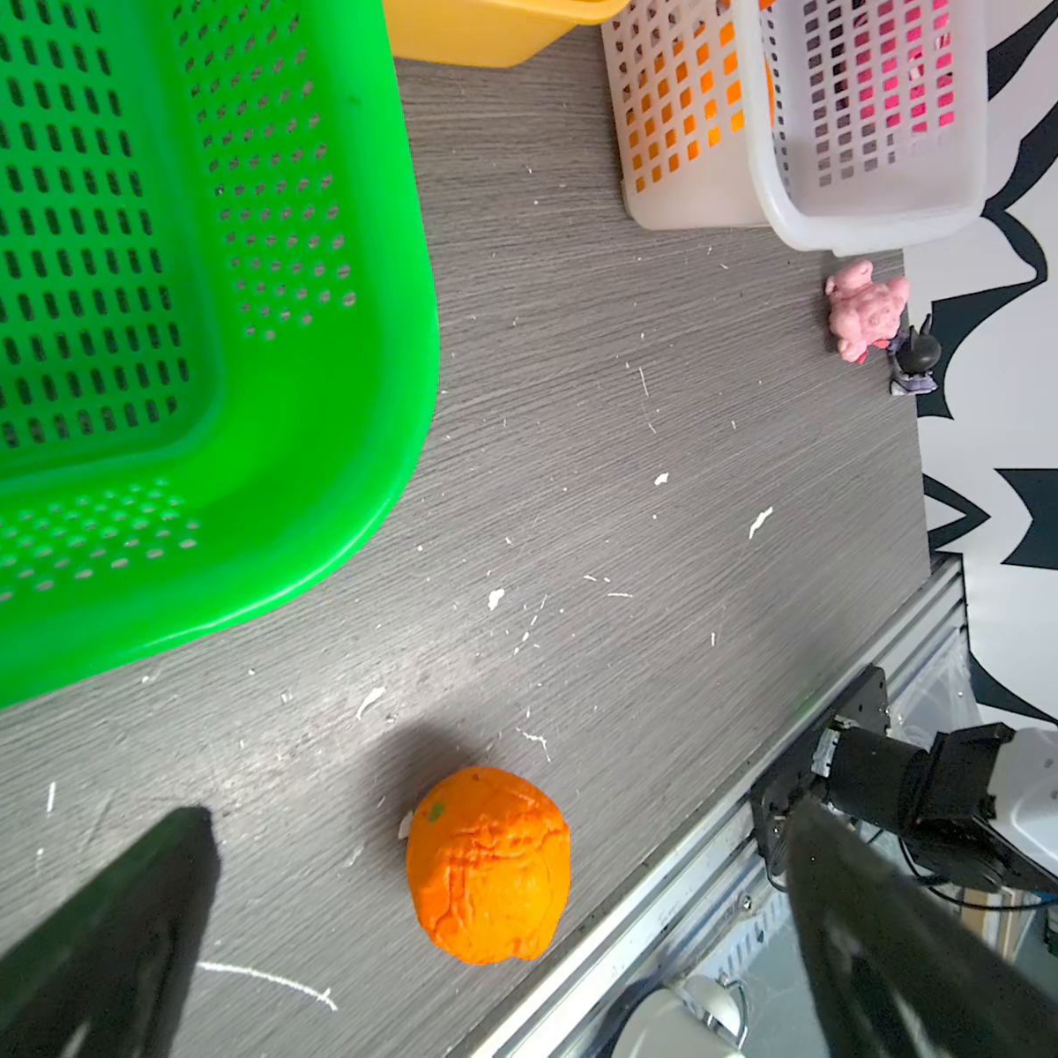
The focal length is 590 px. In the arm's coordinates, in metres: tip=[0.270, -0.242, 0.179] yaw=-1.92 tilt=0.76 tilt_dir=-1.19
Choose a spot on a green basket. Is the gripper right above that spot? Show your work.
Green basket: at (32, 332)
Where the gripper would land: (243, 653)
Offset right in the image: about -0.065 m
Offset up in the image: about 0.103 m
Image right, in the arm's axes = (cos(yaw), sin(yaw)) = (cos(-1.92), sin(-1.92)) = (-0.342, -0.940)
Image up, in the arm's axes = (-sin(yaw), cos(yaw)) = (0.940, -0.342)
Move = offset right * image right + offset up * image up = -0.065 * (-0.342, -0.940) + 0.103 * (0.940, -0.342) = (0.119, 0.026) m
Target = tip + move = (0.270, -0.242) + (0.119, 0.026) = (0.389, -0.216) m
Length of the move = sqrt(0.119^2 + 0.026^2) = 0.122 m
Lined up (within 0.02 m)? 0.122 >= 0.02, so no
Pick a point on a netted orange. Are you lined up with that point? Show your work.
Netted orange: at (490, 831)
Where the gripper would land: (243, 653)
Offset right in the image: about 0.081 m
Offset up in the image: about -0.067 m
Image right, in the arm's axes = (cos(yaw), sin(yaw)) = (cos(-1.92), sin(-1.92)) = (-0.342, -0.940)
Image up, in the arm's axes = (-sin(yaw), cos(yaw)) = (0.940, -0.342)
Move = offset right * image right + offset up * image up = 0.081 * (-0.342, -0.940) + (-0.067) * (0.940, -0.342) = (-0.091, -0.053) m
Target = tip + move = (0.270, -0.242) + (-0.091, -0.053) = (0.179, -0.295) m
Length of the move = sqrt((-0.091)^2 + (-0.053)^2) = 0.105 m
Lined up (within 0.02 m)? 0.105 >= 0.02, so no
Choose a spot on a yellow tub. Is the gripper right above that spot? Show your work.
Yellow tub: at (508, 41)
Where the gripper would land: (243, 653)
Offset right in the image: about 0.094 m
Offset up in the image: about 0.234 m
Image right, in the arm's axes = (cos(yaw), sin(yaw)) = (cos(-1.92), sin(-1.92)) = (-0.342, -0.940)
Image up, in the arm's axes = (-sin(yaw), cos(yaw)) = (0.940, -0.342)
Move = offset right * image right + offset up * image up = 0.094 * (-0.342, -0.940) + 0.234 * (0.940, -0.342) = (0.188, -0.168) m
Target = tip + move = (0.270, -0.242) + (0.188, -0.168) = (0.458, -0.410) m
Length of the move = sqrt(0.188^2 + (-0.168)^2) = 0.252 m
Lined up (within 0.02 m)? 0.252 >= 0.02, so no
